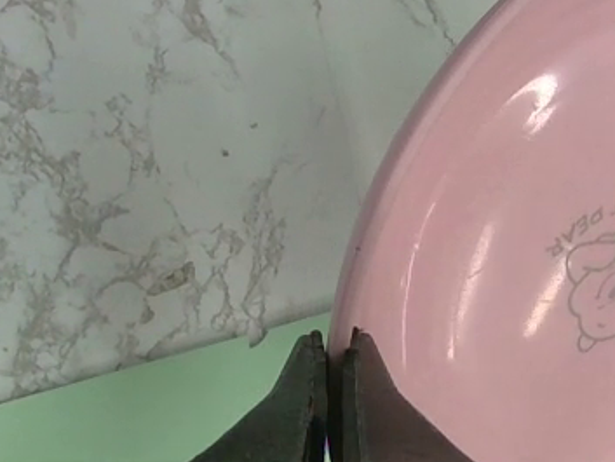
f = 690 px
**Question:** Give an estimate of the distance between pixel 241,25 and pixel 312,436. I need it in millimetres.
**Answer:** ~318 millimetres

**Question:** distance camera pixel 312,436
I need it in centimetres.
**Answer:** ~8.8 centimetres

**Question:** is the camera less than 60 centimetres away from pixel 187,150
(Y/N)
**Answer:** Y

